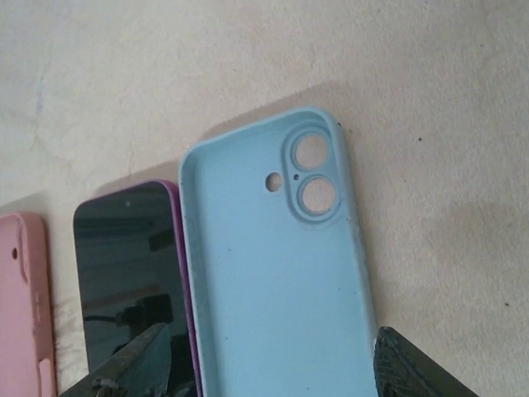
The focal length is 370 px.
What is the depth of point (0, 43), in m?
0.252
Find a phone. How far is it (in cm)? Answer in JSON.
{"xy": [132, 269], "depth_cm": 17.6}
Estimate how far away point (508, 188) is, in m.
0.116
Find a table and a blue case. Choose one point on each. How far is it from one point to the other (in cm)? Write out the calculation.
Table: at (441, 110), depth ≈ 12.5 cm
Blue case: at (272, 306), depth ≈ 15.1 cm
Offset in the image plane ≈ 9.3 cm
Depth offset = 15.1 - 12.5 = 2.6 cm
Total distance = √(offset in the image plane² + depth offset²) = √(9.3² + 2.6²) = 9.7 cm
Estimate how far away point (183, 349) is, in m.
0.162
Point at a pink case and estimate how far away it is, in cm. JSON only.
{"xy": [6, 306], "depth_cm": 23.4}
